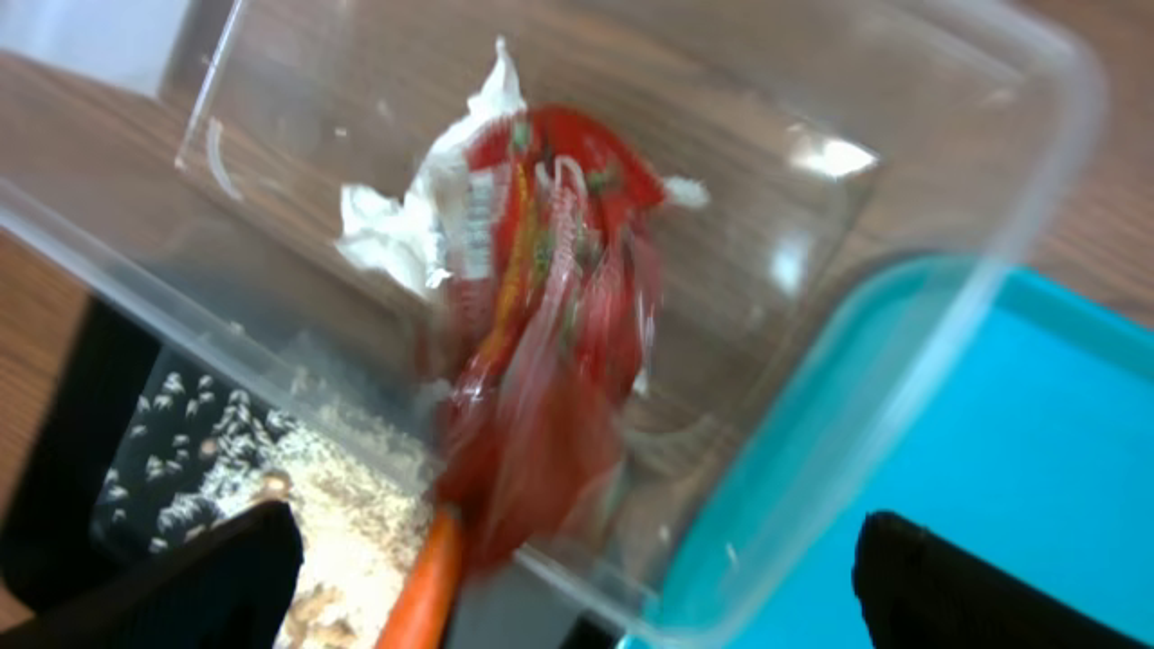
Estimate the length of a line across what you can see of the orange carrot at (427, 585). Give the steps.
True size ≈ 2.2 cm
Edge pixels: (410, 577), (453, 597)
Size in pixels = √((453 − 410)² + (597 − 577)²) = 47 px
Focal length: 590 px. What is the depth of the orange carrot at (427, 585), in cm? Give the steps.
Distance from the camera = focal length × true size ÷ size in pixels = 590 × 2.2 ÷ 47 = 27.6 cm
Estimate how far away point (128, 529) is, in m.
0.31
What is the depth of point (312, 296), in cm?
28.1
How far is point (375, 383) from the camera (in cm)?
27.8
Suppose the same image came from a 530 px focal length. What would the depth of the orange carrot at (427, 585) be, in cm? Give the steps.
Distance from the camera = focal length × true size ÷ size in pixels = 530 × 2.2 ÷ 47 = 24.8 cm
